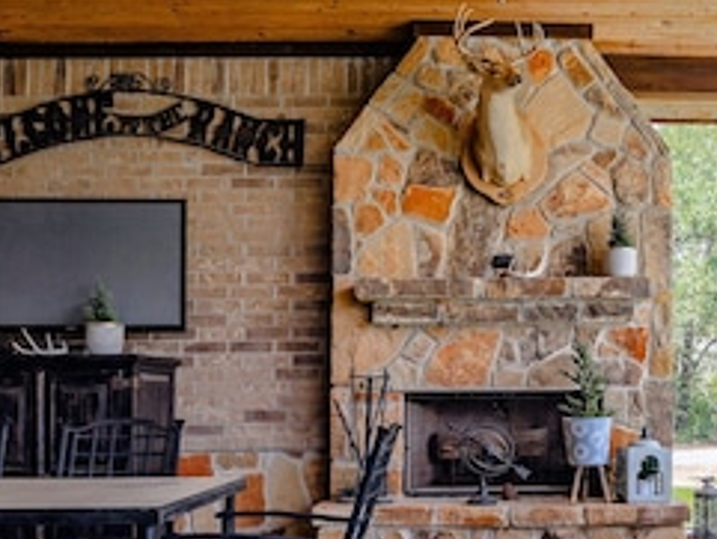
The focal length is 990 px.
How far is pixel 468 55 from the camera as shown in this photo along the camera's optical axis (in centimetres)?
489

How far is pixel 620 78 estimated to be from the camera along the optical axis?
17.9 ft

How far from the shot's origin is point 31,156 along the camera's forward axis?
597cm

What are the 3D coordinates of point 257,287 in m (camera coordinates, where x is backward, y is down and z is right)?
(-5.64, 0.11, -0.52)

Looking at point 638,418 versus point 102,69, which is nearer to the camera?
point 638,418

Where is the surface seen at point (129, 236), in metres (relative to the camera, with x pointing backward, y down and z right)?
(-5.72, -0.14, -1.17)

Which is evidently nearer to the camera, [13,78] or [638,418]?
[638,418]

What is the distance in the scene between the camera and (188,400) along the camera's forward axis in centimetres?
563

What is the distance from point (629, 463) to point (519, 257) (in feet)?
3.98

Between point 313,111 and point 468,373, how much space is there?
67.1 inches

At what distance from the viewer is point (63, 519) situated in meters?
2.68

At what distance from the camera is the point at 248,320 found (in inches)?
222

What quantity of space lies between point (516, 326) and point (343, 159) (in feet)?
4.07

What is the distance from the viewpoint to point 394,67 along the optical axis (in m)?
5.69

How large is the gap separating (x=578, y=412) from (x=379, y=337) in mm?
1110

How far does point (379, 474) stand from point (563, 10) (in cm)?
299

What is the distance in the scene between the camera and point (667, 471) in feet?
15.5

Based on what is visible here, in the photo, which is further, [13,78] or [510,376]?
[13,78]

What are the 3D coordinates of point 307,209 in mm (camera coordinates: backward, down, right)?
(-5655, -307, -243)

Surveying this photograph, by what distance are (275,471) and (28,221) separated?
6.09 feet

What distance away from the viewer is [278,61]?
581 cm
